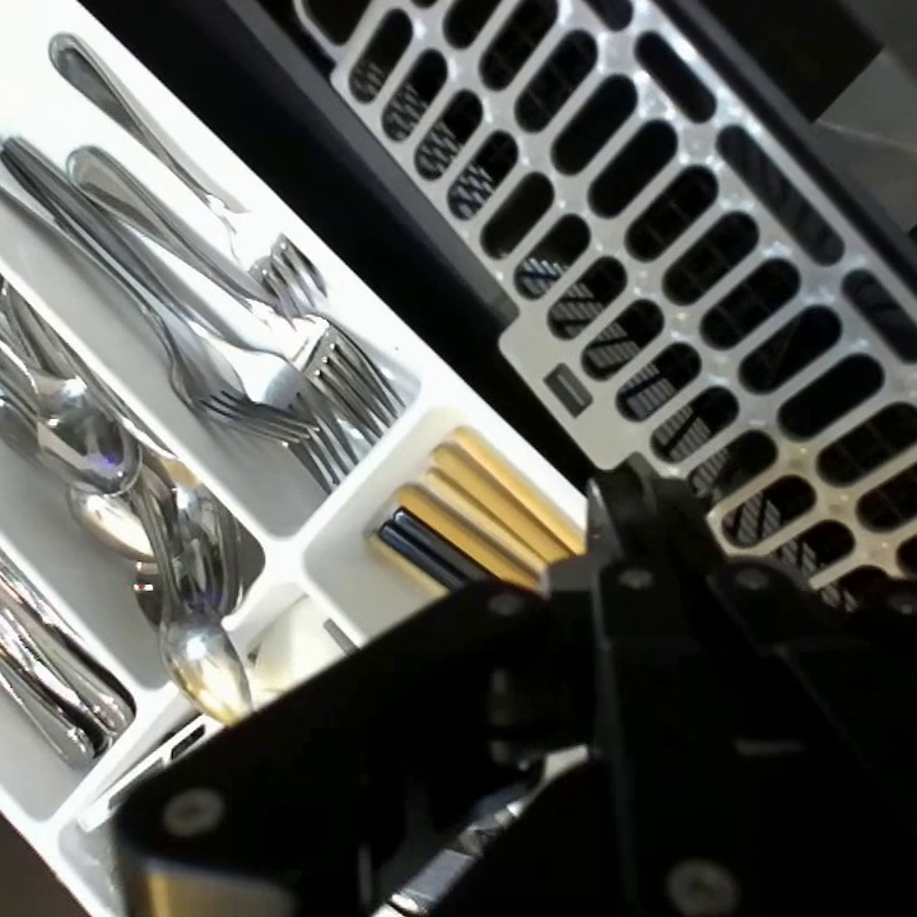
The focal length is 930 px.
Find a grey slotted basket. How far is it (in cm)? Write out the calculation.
Position in the image: (725, 345)
Endpoints: (572, 435), (832, 204)
Span in the image = √((832 - 572)² + (435 - 204)²) = 348 px
Actual span ≈ 7.6 cm
Depth = focal length · actual span / span in the image = 930 · 7.6 / 348 = 20.3 cm
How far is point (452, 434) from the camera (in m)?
0.362
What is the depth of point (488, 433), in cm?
35.2
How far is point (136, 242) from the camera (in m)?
0.393
